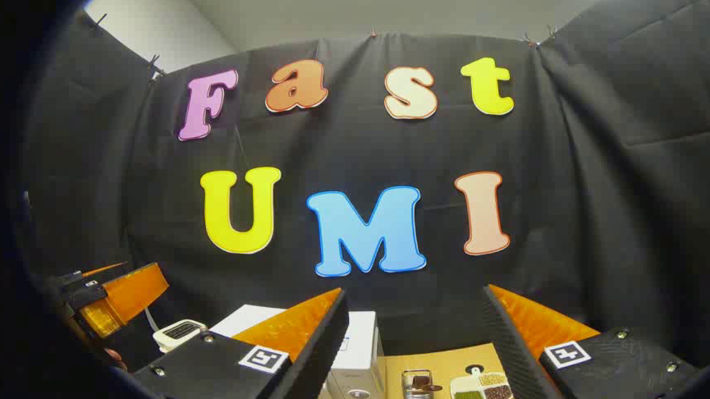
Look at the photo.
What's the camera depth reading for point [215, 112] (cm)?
84.6
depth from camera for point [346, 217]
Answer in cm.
79.0
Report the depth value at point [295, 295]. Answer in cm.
78.2
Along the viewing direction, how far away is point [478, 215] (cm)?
74.8
